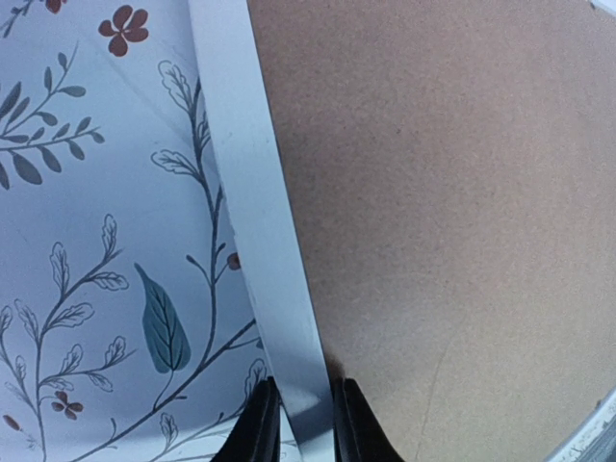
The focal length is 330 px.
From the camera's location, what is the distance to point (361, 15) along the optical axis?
0.288ft

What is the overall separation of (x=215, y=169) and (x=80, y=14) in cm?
7.0

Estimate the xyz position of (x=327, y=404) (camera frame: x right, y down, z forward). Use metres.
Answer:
(0.007, 0.056, 0.093)

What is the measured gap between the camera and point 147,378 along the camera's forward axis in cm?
8.8

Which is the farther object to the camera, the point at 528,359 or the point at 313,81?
the point at 528,359

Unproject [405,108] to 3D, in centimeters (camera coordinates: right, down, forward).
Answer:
(3.1, -3.6, 9.3)

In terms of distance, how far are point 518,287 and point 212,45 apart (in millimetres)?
139

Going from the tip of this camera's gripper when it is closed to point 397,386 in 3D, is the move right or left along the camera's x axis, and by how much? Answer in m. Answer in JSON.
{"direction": "right", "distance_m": 0.032}

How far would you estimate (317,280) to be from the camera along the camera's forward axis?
0.301ft

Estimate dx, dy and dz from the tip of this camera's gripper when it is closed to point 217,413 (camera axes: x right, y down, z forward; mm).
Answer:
(-30, 11, 2)

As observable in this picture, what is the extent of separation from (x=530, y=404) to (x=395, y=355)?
0.355ft

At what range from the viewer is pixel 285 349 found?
8.8 cm

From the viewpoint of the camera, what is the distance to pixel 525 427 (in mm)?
131

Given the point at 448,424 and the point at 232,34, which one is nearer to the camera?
the point at 232,34

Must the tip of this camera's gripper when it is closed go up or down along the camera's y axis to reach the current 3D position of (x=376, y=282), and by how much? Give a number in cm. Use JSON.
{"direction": "up", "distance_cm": 3.5}

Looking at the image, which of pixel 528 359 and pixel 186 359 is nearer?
pixel 186 359

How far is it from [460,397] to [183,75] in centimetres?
15.2

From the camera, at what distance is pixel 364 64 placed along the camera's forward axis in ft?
0.292

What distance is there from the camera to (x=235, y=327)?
94 millimetres

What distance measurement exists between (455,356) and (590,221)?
0.106 m

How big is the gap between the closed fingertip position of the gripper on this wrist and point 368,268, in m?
0.044

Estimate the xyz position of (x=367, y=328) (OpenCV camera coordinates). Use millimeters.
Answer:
(19, 32, 97)

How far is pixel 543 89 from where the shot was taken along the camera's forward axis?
0.108m

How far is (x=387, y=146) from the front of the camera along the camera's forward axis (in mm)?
93

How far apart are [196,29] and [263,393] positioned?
0.102 m
